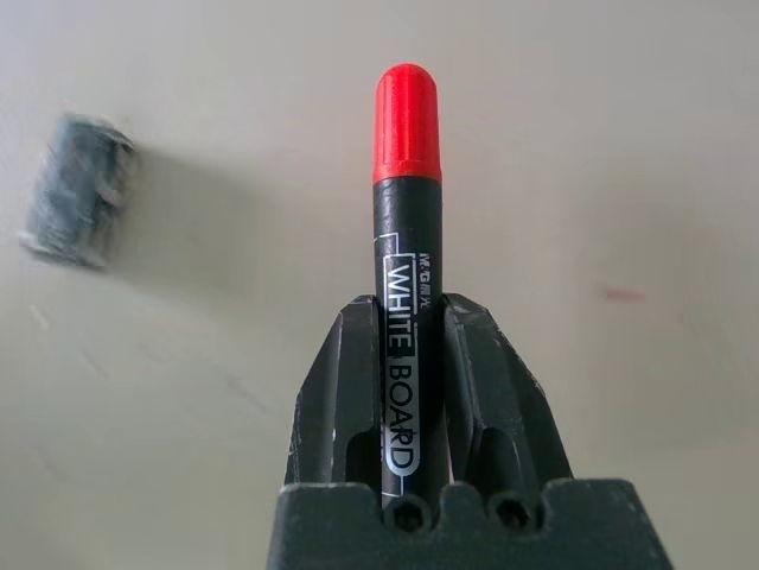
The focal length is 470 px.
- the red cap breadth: 15 mm
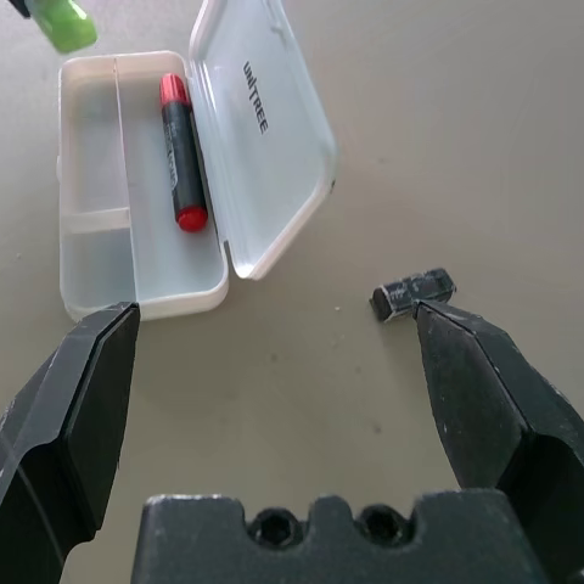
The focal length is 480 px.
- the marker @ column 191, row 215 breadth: 18 mm
